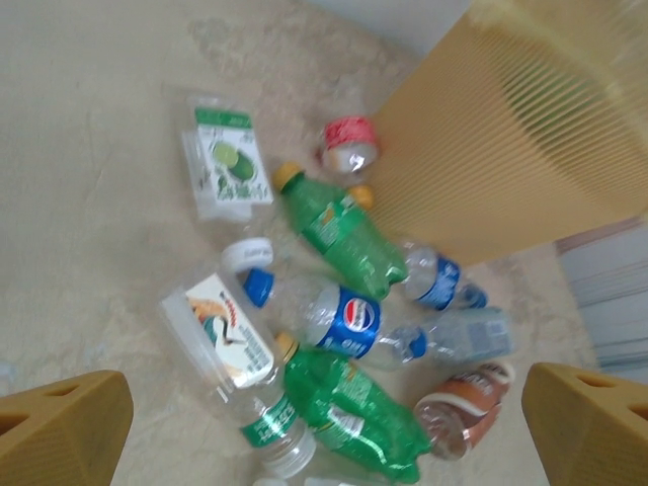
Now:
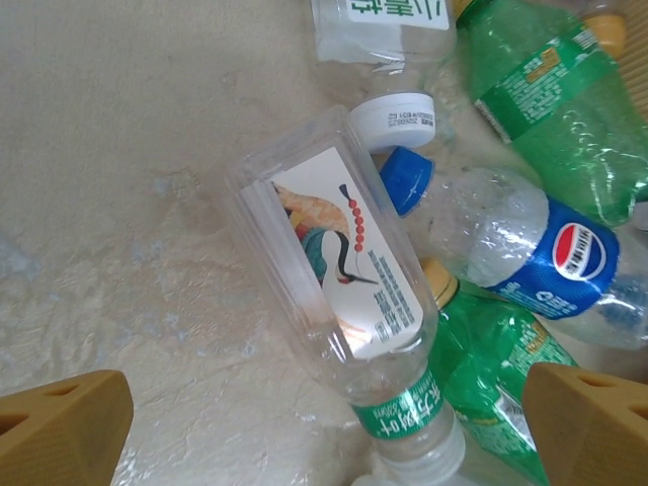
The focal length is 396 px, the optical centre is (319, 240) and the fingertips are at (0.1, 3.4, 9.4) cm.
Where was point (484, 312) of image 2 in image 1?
[317, 360]
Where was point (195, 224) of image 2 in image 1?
[127, 329]
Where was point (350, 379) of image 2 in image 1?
[236, 403]
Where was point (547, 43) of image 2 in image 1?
[327, 204]
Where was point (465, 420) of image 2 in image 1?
[316, 431]
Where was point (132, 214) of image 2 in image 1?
[83, 327]
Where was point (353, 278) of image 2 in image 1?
[232, 341]
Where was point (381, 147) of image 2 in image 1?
[242, 269]
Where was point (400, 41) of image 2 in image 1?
[246, 211]
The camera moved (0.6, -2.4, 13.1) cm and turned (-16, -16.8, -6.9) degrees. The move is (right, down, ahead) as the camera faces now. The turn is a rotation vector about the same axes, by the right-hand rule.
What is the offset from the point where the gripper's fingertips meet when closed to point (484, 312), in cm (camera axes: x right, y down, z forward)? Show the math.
Match in image 1: (317, 360)
Lens distortion: small
Corrected for the turn = (317, 360) rotated by (16, 16.8, 6.9) degrees = (426, 254)
Parallax in x = 426 - 484 = -58 px
Pixels from centre = 426 - 319 = 107 px
Depth = (focal length · move right - pixels from centre · move ahead) / parallax = (396 · 0.6 - 107 · 13.1) / (-58) = (237.6 - 1401.7) / (-58) = -1164.1 / (-58) = 20.1 cm
Right of the camera = (x - centre x) · depth / focal length = (484 - 319) · 20.1 / 396 = 8.4 cm
Down from the camera = (y - centre y) · depth / focal length = (312 - 240) · 20.1 / 396 = 3.7 cm
From the fingertips = (right, down, depth) - fingertips = (8.4, 3.7, 20.1) - (0.1, 3.4, 9.4) = (8.3, 0.3, 10.7) cm
Is that point where the fingertips would close? no
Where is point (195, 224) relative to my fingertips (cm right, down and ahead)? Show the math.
Match in image 1: (127, 329)
Lens distortion: small
Corrected for the turn = (127, 329) rotated by (16, 16.8, 6.9) degrees = (256, 199)
Parallax in x = 256 - 195 = 61 px
Pixels from centre = 256 - 319 = -63 px
Depth = (focal length · move right - pixels from centre · move ahead) / parallax = (396 · 0.6 - (-63) · 13.1) / 61 = (237.6 - (-825.3)) / 61 = 1062.9 / 61 = 17.4 cm
Right of the camera = (x - centre x) · depth / focal length = (195 - 319) · 17.4 / 396 = -5.4 cm
Down from the camera = (y - centre y) · depth / focal length = (224 - 240) · 17.4 / 396 = -0.7 cm
From the fingertips = (right, down, depth) - fingertips = (-5.4, -0.7, 17.4) - (0.1, 3.4, 9.4) = (-5.5, -4.1, 8.0) cm
Is that point where the fingertips would close? no
